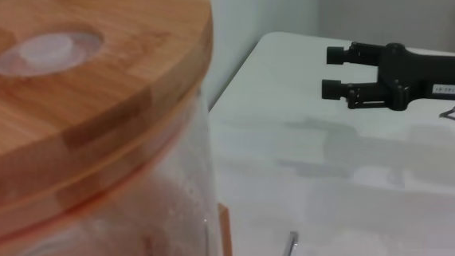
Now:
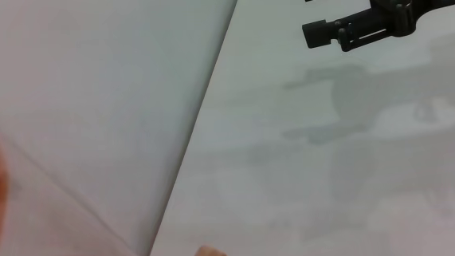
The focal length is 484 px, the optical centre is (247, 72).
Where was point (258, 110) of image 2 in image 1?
[259, 137]
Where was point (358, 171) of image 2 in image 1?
[331, 206]
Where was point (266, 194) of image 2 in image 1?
[251, 203]
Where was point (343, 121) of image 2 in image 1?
[328, 165]
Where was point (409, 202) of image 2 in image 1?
[366, 240]
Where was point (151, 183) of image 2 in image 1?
hidden
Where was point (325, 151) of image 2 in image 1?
[308, 183]
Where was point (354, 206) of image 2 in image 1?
[322, 231]
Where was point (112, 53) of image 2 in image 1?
hidden
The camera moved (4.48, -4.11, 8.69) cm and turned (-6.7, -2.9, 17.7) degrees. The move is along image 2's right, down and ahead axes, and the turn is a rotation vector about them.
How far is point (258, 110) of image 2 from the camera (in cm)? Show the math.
Same point in image 1: (259, 137)
Lens distortion: small
Corrected for the turn = (259, 137) rotated by (6.7, 2.9, -17.7) degrees = (293, 71)
Disparity in y = 71 - 110 = -39 px
Pixels from centre = 71 - 72 = -1 px
Depth = (focal length * move down - pixels from centre * move ahead) / disparity = (484 * (-4.11) - (-1) * 8.69) / (-39) = (-1989.24 - (-8.69)) / (-39) = -1980.55 / (-39) = 50.8 cm
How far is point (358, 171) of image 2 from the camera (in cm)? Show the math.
Same point in image 1: (331, 206)
Lens distortion: small
Corrected for the turn = (331, 206) rotated by (6.7, 2.9, -17.7) degrees = (382, 114)
Disparity in y = 114 - 171 = -57 px
Pixels from centre = 114 - 72 = 42 px
Depth = (focal length * move down - pixels from centre * move ahead) / disparity = (484 * (-4.11) - 42 * 8.69) / (-57) = (-1989.24 - 364.98) / (-57) = -2354.22 / (-57) = 41.3 cm
